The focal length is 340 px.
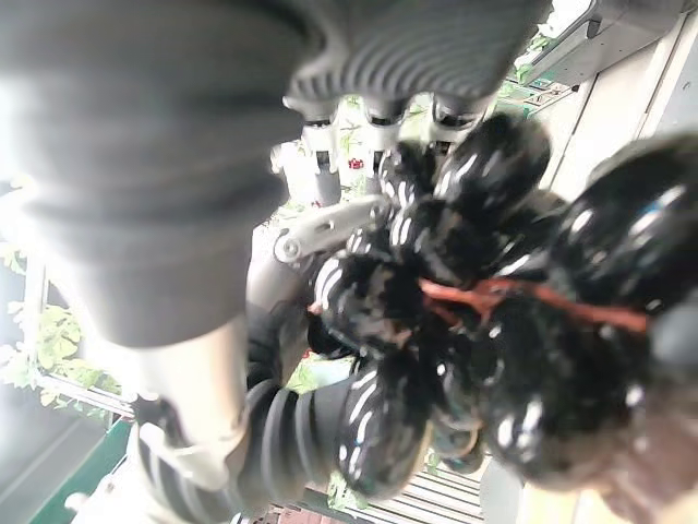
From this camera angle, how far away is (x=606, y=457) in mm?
72

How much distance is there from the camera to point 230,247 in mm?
63

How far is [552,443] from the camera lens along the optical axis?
71mm

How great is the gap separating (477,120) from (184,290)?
0.342ft

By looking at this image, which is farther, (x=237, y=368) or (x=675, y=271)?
(x=237, y=368)

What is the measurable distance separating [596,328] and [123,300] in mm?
96

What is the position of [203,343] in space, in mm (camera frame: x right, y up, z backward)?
(-28, -14, -76)

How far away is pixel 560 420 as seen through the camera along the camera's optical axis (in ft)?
0.23

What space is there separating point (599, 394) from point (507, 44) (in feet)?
0.24

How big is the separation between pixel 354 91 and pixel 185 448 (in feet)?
0.34

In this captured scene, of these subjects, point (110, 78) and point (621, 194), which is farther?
point (621, 194)

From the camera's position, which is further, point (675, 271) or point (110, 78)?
point (675, 271)

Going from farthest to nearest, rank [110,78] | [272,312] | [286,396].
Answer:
[272,312], [286,396], [110,78]

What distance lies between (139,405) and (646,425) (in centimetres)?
11.1

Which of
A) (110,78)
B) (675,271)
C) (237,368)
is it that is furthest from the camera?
(237,368)

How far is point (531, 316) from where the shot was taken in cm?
8.0

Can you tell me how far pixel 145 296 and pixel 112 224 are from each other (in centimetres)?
1.5

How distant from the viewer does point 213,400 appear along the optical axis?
8.8cm

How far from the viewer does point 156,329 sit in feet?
0.23

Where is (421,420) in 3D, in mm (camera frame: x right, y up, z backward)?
(24, -39, -95)

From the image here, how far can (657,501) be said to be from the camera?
0.07 metres

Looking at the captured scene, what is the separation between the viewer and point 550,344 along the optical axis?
0.07 m

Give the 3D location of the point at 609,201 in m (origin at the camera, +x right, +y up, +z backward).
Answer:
(0.055, 0.016, -0.069)
